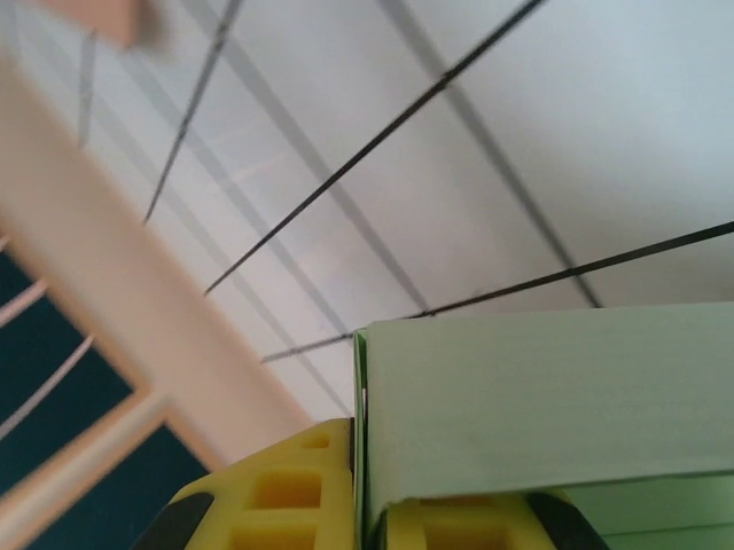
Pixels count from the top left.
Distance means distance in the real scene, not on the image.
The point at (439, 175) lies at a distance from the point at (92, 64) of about 31.5 centimetres.
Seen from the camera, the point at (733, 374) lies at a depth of 7.4 centimetres.
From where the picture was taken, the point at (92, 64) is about 35.8 centimetres away.
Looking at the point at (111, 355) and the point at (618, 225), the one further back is the point at (111, 355).
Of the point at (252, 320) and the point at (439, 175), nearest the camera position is the point at (439, 175).
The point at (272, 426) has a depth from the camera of 54.8 centimetres.
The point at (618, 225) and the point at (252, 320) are 36.7 centimetres apart.
